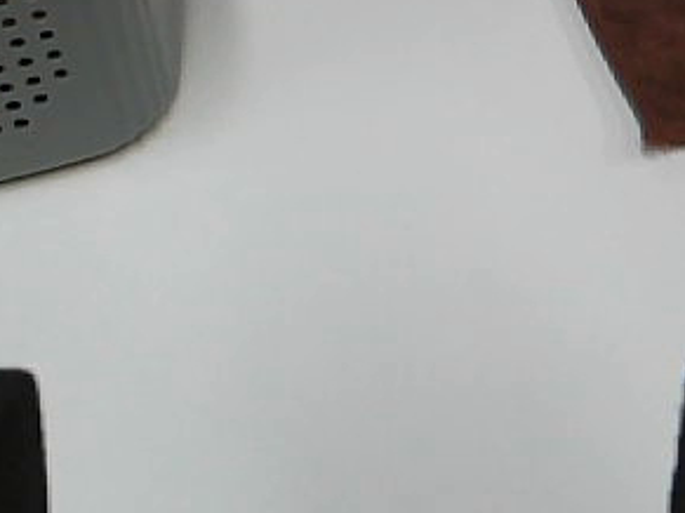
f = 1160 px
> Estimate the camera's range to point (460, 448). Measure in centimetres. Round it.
about 39 centimetres
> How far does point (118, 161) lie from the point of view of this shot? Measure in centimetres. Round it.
about 47 centimetres
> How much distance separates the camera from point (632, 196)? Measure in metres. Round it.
about 0.45 metres
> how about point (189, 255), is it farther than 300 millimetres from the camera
yes
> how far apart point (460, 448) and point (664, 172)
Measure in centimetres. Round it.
about 14 centimetres
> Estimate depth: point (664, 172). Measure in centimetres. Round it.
about 45 centimetres
